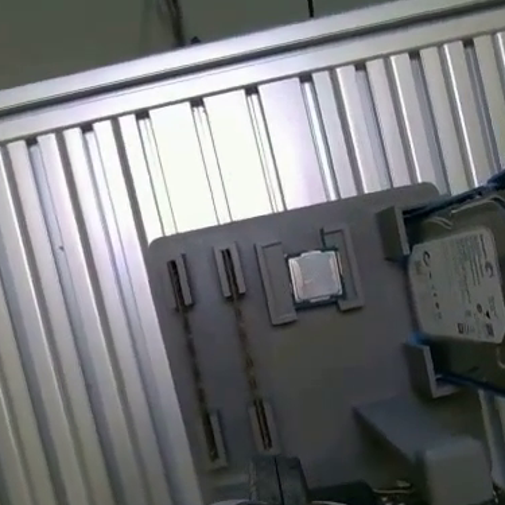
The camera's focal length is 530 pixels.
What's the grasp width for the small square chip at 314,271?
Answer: 3.3 cm
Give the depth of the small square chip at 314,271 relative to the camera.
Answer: 35.6 cm
